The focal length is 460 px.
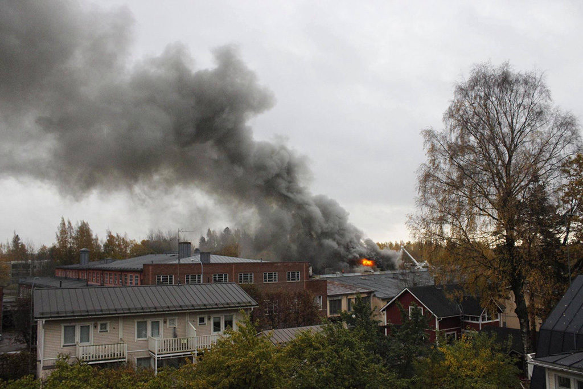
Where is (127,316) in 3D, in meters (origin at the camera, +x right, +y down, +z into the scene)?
(-6.51, 4.83, 18.06)

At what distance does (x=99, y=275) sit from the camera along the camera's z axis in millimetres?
44312

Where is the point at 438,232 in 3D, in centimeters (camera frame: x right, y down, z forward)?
(580, 150, 1797)

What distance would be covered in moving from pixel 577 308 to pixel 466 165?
7041mm

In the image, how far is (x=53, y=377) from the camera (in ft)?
29.9

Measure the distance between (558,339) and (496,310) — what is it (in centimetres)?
911

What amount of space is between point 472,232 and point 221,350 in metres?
11.4

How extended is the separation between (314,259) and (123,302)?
1690 inches

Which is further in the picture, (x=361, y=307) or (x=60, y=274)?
(x=60, y=274)

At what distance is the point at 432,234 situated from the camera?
17891mm

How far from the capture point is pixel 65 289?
1820 cm

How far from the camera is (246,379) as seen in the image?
376 inches

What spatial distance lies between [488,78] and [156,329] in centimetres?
1711

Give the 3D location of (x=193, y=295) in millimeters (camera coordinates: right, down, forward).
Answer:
(-4234, 4395, 19766)

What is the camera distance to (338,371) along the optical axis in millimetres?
11266

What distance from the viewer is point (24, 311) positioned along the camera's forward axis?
32188 millimetres

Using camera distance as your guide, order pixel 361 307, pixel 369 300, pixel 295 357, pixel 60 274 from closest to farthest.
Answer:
pixel 295 357
pixel 361 307
pixel 369 300
pixel 60 274

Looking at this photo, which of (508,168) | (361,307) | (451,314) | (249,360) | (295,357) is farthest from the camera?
(451,314)

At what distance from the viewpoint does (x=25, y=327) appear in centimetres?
3036

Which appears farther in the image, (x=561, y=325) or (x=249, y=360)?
(x=561, y=325)

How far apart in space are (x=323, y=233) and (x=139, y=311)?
42.7 m

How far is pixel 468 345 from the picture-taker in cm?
1286

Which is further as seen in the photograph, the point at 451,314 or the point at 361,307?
the point at 451,314
